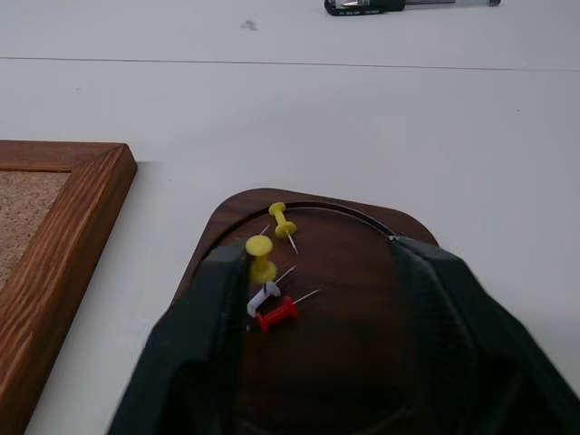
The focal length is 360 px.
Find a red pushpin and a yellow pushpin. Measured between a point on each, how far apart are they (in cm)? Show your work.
Red pushpin: at (288, 308), depth: about 12.1 cm
Yellow pushpin: at (285, 228), depth: about 14.0 cm
Offset across the image: about 2.6 cm
Depth offset = 14.0 - 12.1 = 1.9 cm
Total distance = sqrt(offset across the image^2 + depth offset^2) = sqrt(2.6^2 + 1.9^2) = 3.2 cm
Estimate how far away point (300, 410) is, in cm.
10.3
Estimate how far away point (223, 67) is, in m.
0.233
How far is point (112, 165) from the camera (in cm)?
15.6
